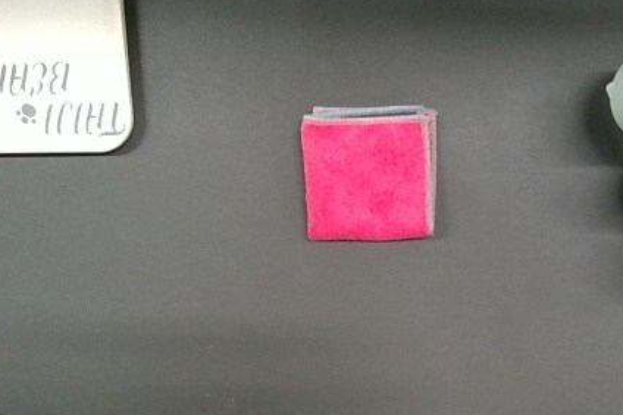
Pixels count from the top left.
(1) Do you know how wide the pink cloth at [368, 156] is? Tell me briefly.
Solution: 12.1 cm, roughly.
